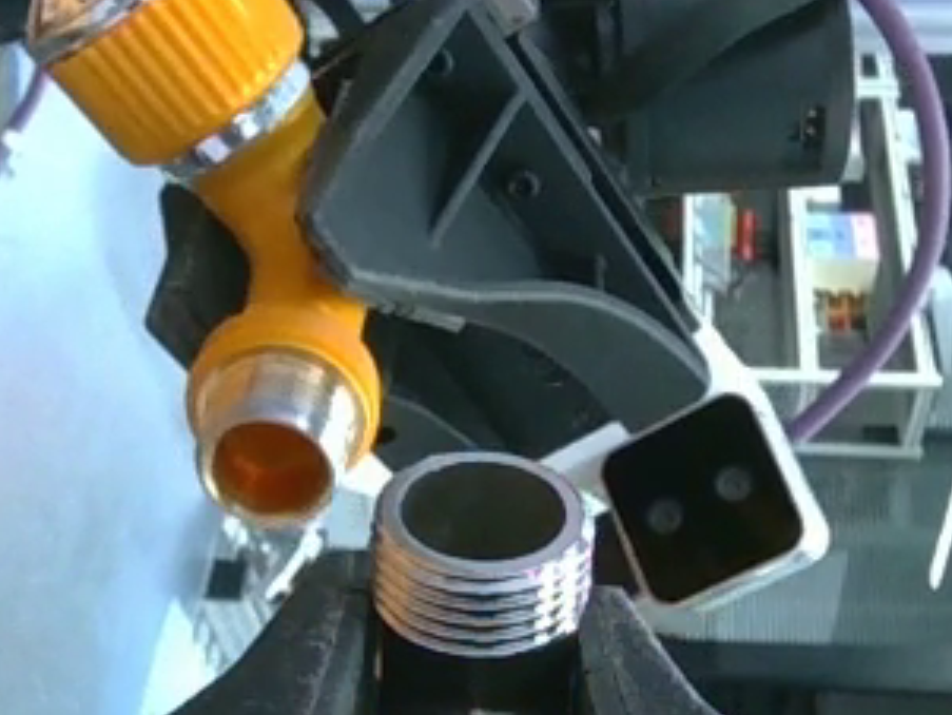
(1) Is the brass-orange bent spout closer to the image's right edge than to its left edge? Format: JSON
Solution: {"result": "no"}
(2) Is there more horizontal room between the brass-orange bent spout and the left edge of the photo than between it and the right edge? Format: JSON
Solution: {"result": "no"}
